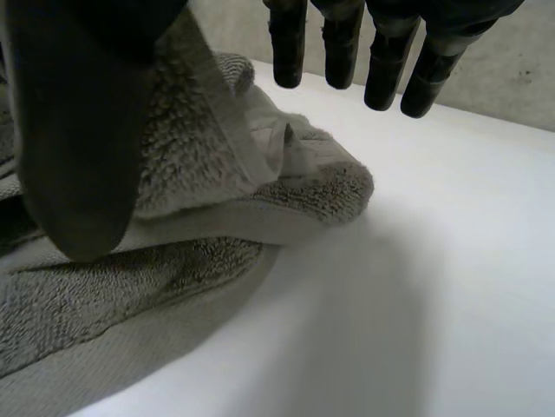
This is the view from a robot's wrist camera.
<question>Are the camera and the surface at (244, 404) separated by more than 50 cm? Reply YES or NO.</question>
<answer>NO</answer>
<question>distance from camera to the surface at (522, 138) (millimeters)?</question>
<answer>522 mm</answer>
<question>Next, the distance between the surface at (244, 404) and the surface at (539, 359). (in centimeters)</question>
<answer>21.8 cm</answer>
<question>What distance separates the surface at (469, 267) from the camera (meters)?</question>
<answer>0.316 m</answer>
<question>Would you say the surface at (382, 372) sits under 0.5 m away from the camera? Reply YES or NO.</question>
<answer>YES</answer>
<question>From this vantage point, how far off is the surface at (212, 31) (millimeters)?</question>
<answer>884 mm</answer>
